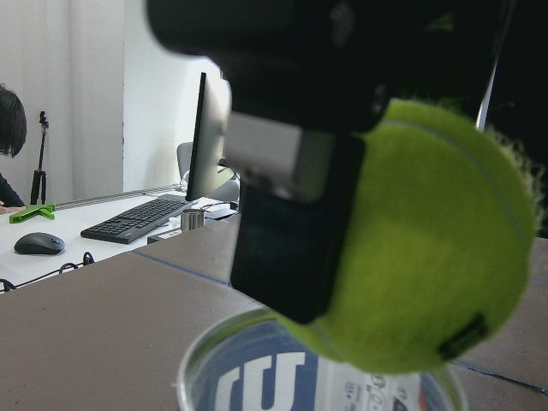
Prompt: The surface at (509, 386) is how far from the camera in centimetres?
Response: 44.7

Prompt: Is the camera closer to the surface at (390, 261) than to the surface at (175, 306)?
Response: Yes.

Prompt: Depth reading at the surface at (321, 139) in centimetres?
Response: 9.4

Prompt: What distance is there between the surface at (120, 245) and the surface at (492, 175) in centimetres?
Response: 103.3

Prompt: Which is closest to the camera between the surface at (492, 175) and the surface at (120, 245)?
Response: surface at (492, 175)

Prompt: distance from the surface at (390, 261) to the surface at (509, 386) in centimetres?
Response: 45.3

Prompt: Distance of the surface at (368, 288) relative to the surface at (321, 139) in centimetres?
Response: 4.3

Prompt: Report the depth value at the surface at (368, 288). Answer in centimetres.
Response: 10.8

